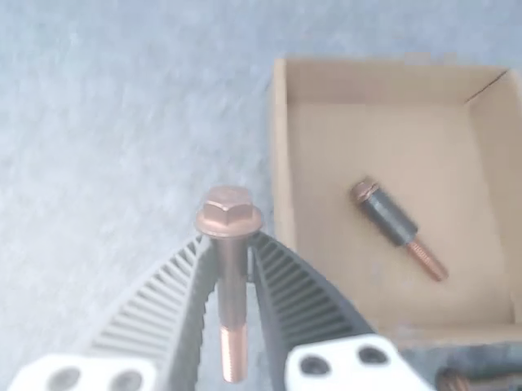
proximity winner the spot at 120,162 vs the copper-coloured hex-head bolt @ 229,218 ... copper-coloured hex-head bolt @ 229,218
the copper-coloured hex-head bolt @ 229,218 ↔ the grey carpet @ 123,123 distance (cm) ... 16.1
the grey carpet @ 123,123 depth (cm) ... 23.5
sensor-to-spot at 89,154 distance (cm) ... 22.6
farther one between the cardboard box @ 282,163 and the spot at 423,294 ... spot at 423,294
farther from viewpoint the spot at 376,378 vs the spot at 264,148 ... spot at 264,148
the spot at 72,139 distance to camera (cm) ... 22.8
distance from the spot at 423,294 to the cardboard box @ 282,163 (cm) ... 11.9
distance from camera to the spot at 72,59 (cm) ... 24.3
